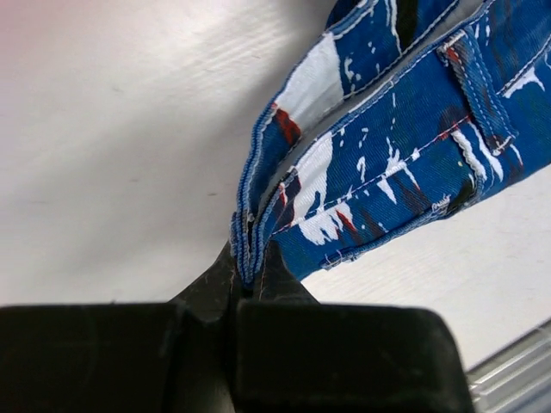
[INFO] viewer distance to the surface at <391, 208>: 8.9 inches
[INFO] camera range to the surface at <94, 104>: 7.4 inches
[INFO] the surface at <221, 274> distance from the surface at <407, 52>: 7.4 inches
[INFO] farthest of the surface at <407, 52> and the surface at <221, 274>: the surface at <407, 52>
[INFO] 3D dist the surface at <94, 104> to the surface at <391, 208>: 7.6 inches
